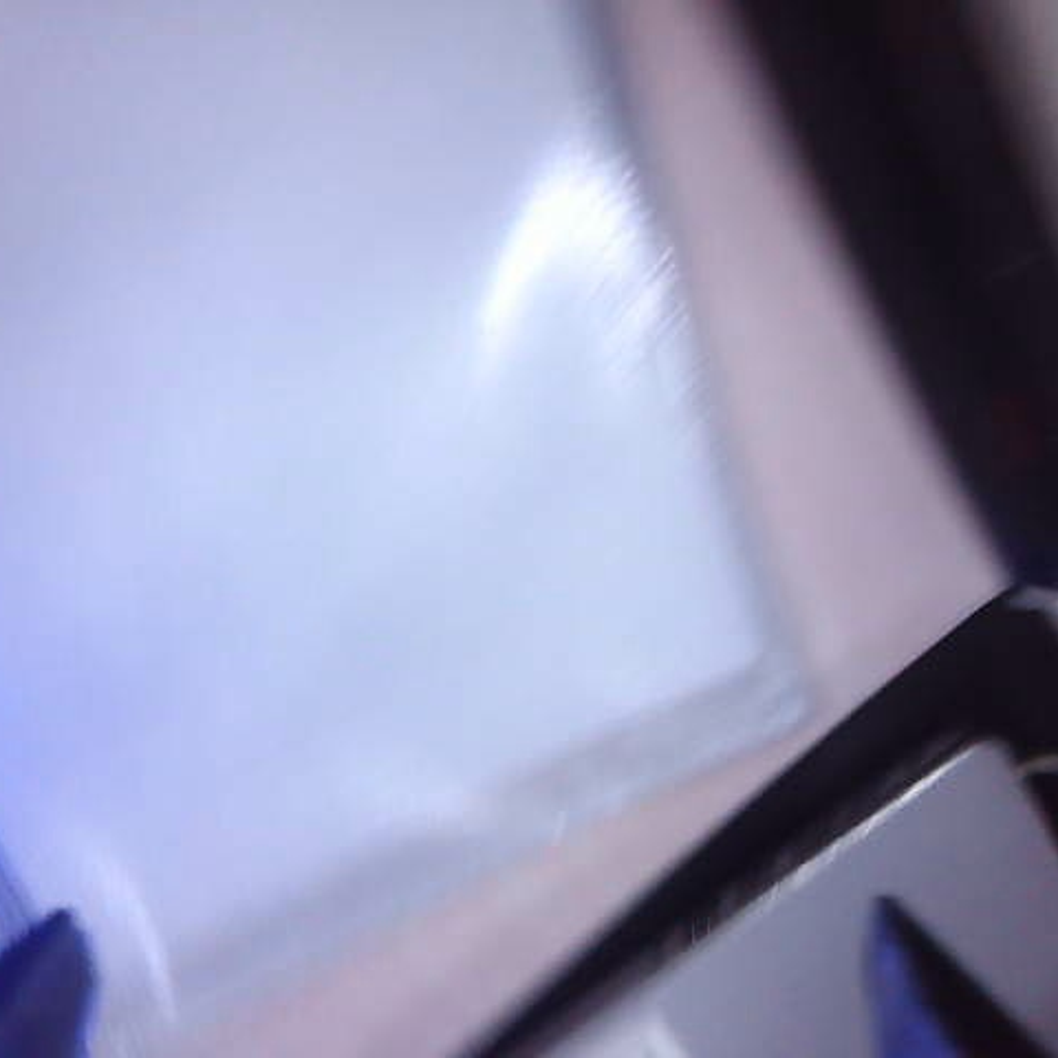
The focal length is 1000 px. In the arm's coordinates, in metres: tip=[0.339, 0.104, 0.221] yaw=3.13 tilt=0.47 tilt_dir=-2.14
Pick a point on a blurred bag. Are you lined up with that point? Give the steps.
Blurred bag: at (307, 505)
Where the gripper would land: (379, 553)
Error right in the picture ≈ -0.018 m
Error up in the picture ≈ 0.014 m
Picture right, in the arm's axes = (cos(yaw), sin(yaw)) = (cos(3.13), sin(3.13)) = (-1.000, 0.012)
Picture up, in the arm's axes = (-sin(yaw), cos(yaw)) = (-0.012, -1.000)
Move = error right × picture right + error up × picture up = -0.018 × (-1.000, 0.012) + 0.014 × (-0.012, -1.000) = (0.018, -0.014) m
Goal = tip + move = (0.339, 0.104) + (0.018, -0.014) = (0.357, 0.090) m
Length of the move = √(0.018² + (-0.014)²) = 0.023 m
Lined up (within 0.02 m)? 0.023 ≥ 0.02, so no
